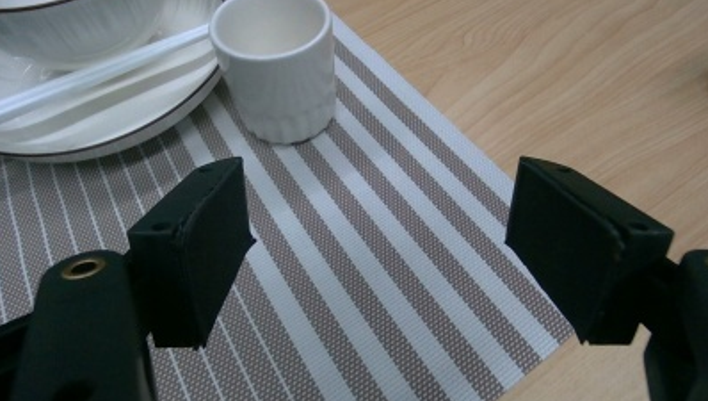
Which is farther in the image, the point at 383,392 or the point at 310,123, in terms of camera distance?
the point at 310,123

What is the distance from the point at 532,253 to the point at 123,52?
0.841 ft

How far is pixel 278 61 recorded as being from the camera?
0.184 m

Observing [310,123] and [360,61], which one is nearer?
[310,123]

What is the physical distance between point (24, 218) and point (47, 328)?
0.219 metres

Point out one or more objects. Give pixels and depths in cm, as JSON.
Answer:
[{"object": "small white ribbed cup", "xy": [274, 63], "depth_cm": 18.5}]

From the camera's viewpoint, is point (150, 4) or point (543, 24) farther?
point (543, 24)

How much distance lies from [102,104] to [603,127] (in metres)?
0.328

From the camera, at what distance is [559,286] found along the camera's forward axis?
0.288ft

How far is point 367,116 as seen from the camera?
253mm

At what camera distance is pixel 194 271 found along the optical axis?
0.076m

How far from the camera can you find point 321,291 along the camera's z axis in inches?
7.66

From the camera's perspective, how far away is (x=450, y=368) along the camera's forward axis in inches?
6.87

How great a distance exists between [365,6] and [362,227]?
20.6 centimetres

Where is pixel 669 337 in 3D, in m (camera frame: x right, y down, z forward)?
(0.055, 0.024, 0.067)

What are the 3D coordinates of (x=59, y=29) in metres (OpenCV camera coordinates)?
(-0.160, -0.093, 0.207)

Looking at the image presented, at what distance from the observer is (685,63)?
0.275 metres

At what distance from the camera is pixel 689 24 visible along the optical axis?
298mm
